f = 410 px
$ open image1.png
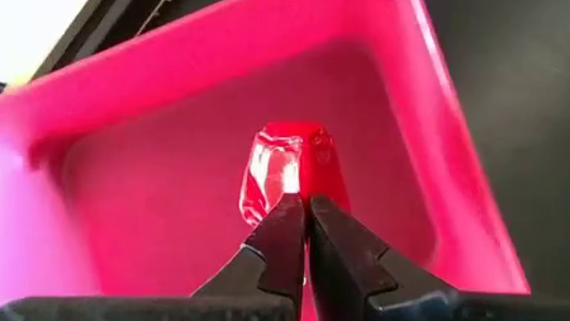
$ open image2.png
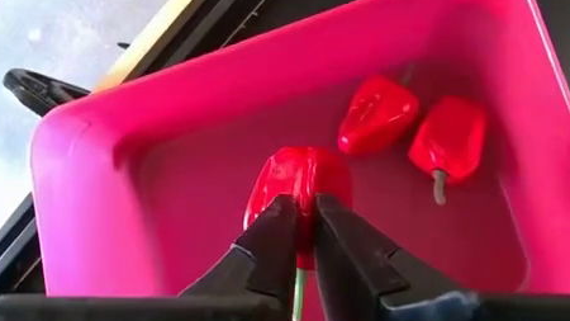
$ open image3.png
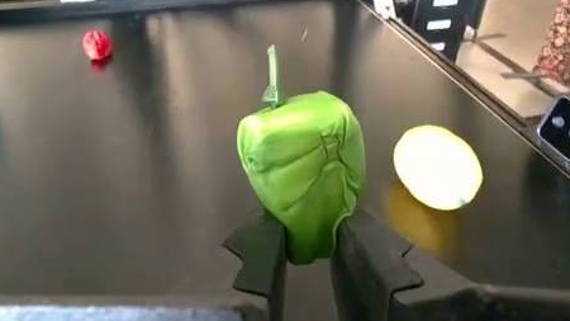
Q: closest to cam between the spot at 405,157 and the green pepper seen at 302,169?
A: The green pepper seen at 302,169.
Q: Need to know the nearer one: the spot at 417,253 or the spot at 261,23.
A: The spot at 417,253.
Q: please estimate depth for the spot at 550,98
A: 185.8 cm.
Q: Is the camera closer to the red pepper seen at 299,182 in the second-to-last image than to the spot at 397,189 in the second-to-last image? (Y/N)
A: Y.
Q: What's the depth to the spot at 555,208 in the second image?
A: 13.6 cm.
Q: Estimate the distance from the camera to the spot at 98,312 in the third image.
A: 3.4 cm.
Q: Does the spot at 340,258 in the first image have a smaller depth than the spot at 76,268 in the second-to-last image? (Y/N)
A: Y.
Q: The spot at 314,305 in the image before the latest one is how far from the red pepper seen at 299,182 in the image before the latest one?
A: 8.6 cm.
